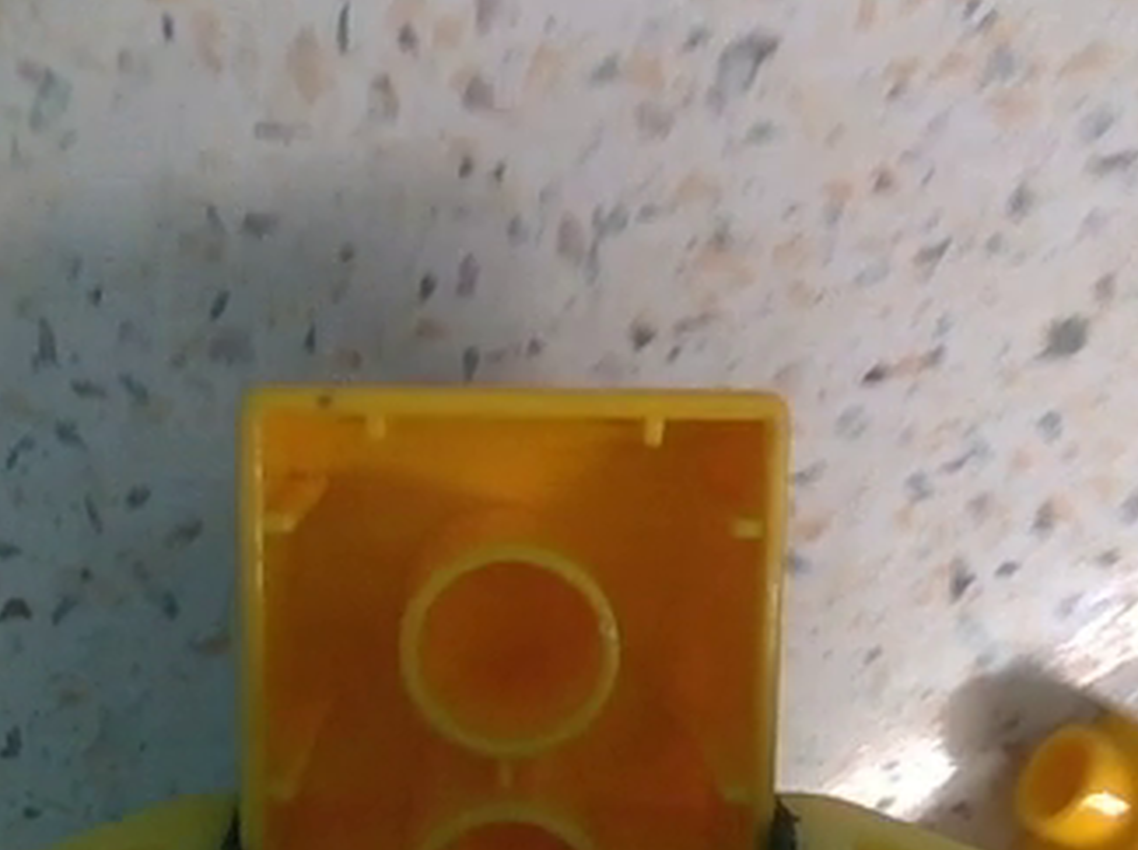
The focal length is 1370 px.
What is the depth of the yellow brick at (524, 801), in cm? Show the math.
Physical size ≈ 3.1 cm
Edges: (243, 801), (772, 801)
Apparent size = 772 - 243 = 529 px
Distance from the camera = focal length * physical size / apparent size = 1370 * 3.1 / 529 = 8.0 cm
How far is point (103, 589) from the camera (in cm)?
11.1
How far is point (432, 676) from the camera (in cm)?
7.9
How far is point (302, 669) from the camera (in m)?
0.082
